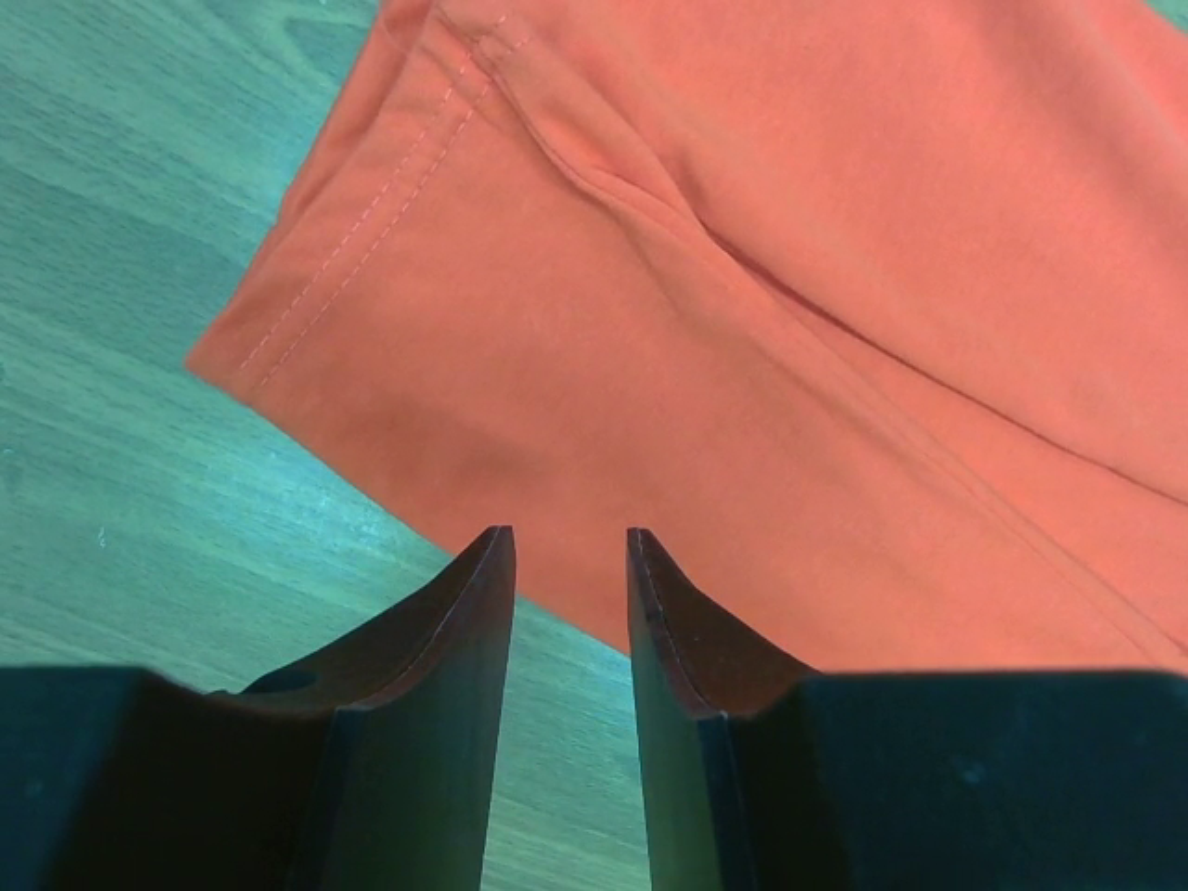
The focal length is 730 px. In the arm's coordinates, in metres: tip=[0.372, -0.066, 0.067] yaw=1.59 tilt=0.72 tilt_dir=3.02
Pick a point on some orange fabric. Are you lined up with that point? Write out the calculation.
Orange fabric: pixel (802, 288)
Going straight down, the gripper lands at: (552, 493)
Offset right in the picture ≈ 0.068 m
Offset up in the picture ≈ 0.055 m
Picture right, in the arm's axes = (cos(yaw), sin(yaw)) = (cos(1.59), sin(1.59)) = (-0.019, 1.000)
Picture up, in the arm's axes = (-sin(yaw), cos(yaw)) = (-1.000, -0.019)
Move = offset right × picture right + offset up × picture up = 0.068 × (-0.019, 1.000) + 0.055 × (-1.000, -0.019) = (-0.056, 0.067) m
Goal = tip + move = (0.372, -0.066) + (-0.056, 0.067) = (0.316, 0.001) m
Distance to move = √((-0.056)² + 0.067²) = 0.087 m
Lined up (within 0.02 m)? 0.087 ≥ 0.02, so no
